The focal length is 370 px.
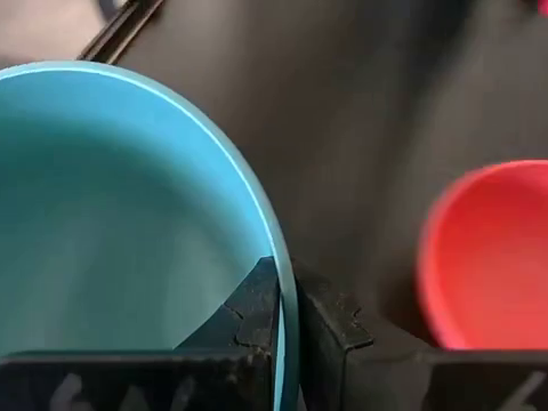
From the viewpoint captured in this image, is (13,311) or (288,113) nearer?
(13,311)

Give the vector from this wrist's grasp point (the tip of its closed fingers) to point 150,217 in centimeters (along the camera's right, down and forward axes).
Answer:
(-5.5, -1.5, 4.3)

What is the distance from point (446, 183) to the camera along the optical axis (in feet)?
1.03

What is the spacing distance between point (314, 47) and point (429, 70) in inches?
4.76

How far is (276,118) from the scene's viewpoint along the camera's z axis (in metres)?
0.36

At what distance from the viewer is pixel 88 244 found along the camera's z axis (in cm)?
15.5

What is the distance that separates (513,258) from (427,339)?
86mm

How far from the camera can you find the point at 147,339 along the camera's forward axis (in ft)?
0.49

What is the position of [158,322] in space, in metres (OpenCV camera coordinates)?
(-0.049, 0.049, 0.151)

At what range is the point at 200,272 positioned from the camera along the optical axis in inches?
5.86

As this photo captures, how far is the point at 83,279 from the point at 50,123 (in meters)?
0.07

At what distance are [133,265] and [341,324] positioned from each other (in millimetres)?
115

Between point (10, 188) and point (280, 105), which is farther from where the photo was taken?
point (280, 105)

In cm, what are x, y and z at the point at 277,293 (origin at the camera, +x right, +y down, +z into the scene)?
(0.1, 2.0, 8.3)

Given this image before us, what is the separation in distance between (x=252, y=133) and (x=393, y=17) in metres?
0.22

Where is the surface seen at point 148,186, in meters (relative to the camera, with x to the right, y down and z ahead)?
(-0.051, -0.008, 0.147)

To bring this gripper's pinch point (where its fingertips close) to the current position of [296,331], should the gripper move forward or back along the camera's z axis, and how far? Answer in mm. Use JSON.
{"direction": "back", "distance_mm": 25}

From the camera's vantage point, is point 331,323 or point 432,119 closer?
point 331,323

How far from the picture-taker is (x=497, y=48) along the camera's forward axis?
39.1cm

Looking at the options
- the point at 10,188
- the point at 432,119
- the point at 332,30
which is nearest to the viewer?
the point at 10,188

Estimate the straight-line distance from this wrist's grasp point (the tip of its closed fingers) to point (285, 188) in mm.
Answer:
213

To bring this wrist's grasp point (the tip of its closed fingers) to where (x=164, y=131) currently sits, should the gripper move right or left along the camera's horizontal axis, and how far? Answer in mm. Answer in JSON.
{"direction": "left", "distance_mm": 38}

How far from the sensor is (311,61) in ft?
1.30

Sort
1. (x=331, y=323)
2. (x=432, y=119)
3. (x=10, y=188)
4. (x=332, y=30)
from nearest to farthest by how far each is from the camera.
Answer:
(x=331, y=323) → (x=10, y=188) → (x=432, y=119) → (x=332, y=30)

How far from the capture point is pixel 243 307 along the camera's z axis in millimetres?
72

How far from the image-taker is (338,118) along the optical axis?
35.6 cm

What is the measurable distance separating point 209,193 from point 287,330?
2.61 inches
